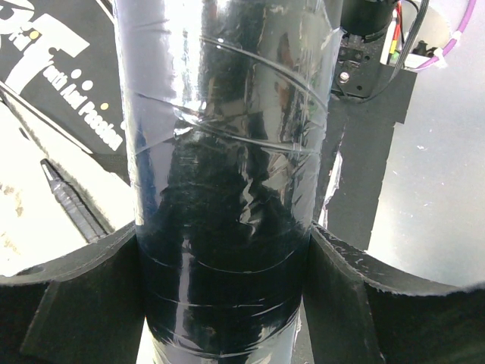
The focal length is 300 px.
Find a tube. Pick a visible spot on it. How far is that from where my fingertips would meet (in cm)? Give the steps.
Where the fingertips would meet: pixel (229, 219), depth ≈ 14.9 cm
Tube: pixel (226, 79), depth ≈ 7.5 cm
Forward = object depth − fingertip depth = 7.5 − 14.9 = -7.4 cm
Right of the fingertips ≈ 0.2 cm
Down from the fingertips ≈ -4.4 cm
Straight-line distance = √(forward² + right² + down²) = √((-7.4)² + 0.2² + (-4.4)²) = 8.6 cm
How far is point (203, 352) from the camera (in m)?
0.108
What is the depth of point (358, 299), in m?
0.070
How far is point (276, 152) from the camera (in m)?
0.086
